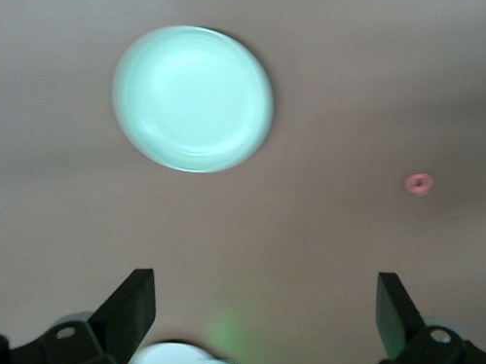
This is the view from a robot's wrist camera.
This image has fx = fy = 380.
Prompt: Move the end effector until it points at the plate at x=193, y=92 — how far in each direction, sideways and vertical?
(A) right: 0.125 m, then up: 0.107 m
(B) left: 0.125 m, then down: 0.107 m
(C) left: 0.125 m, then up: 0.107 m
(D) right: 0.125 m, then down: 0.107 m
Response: (C) left: 0.125 m, then up: 0.107 m

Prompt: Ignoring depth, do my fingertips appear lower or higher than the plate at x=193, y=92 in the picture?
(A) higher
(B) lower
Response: (B) lower

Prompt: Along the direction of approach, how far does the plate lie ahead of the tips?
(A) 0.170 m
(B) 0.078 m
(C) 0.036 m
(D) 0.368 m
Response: (D) 0.368 m

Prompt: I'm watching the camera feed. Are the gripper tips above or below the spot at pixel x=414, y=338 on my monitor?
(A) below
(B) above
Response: (B) above

